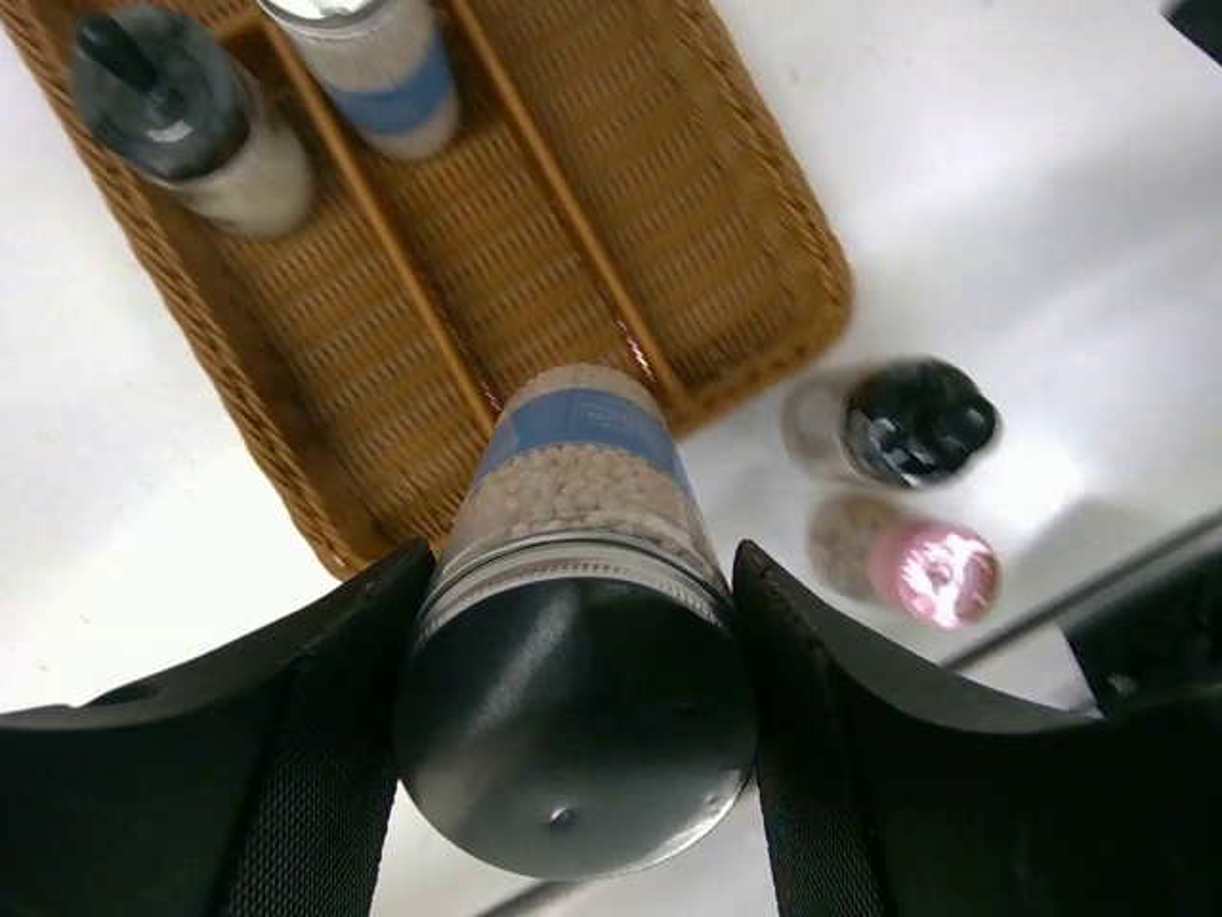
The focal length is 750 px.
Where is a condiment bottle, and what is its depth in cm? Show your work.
Pixel: (163, 96)
Edge pixels: (138, 170), (243, 73)
Apparent size = √((243 - 138)² + (170 - 73)²) = 143 px
Physical size ≈ 5.7 cm
Depth = focal length · physical size / apparent size = 750 · 5.7 / 143 = 29.9 cm
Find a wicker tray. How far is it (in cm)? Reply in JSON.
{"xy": [617, 214], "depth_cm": 40.8}
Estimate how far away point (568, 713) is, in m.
0.11
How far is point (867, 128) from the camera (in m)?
0.42
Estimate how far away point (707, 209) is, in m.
0.41
